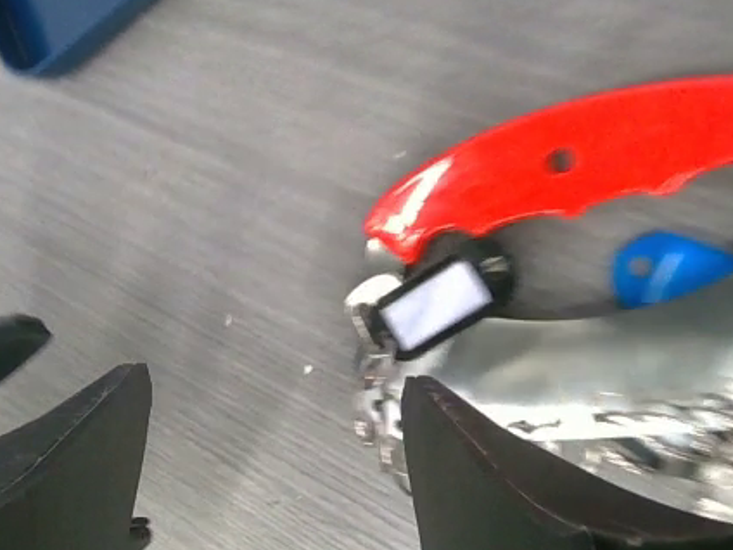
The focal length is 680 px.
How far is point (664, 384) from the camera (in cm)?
17.4
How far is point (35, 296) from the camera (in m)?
0.29
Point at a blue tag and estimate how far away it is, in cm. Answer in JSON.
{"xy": [659, 267], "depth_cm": 17.2}
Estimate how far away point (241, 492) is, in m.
0.26
